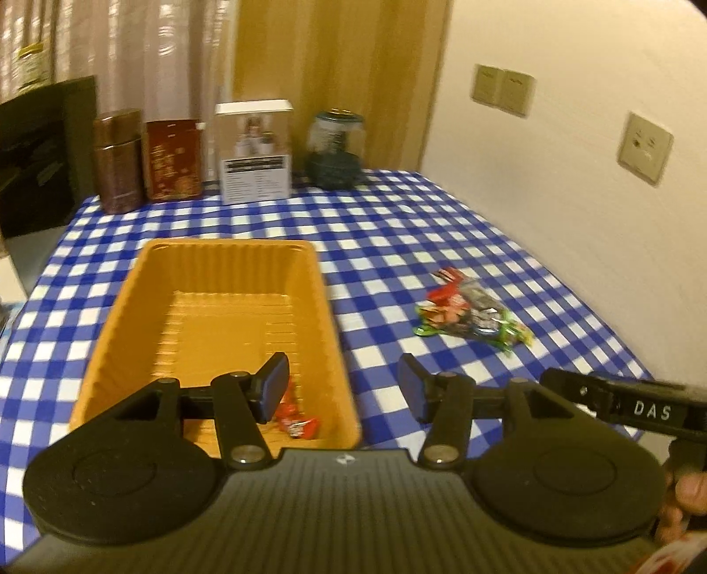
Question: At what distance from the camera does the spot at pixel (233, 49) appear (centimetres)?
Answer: It's roughly 53.1 cm from the lens.

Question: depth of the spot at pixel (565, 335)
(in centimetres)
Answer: Approximately 39.9 cm.

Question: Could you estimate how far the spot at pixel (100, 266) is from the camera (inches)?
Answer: Somewhere near 15.7 in.

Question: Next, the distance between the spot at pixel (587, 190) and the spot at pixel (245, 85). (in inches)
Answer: Just about 27.2 in.

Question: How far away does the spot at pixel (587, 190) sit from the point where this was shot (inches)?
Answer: The spot at pixel (587, 190) sits about 17.1 in away.

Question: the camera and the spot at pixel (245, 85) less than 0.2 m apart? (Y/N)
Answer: N

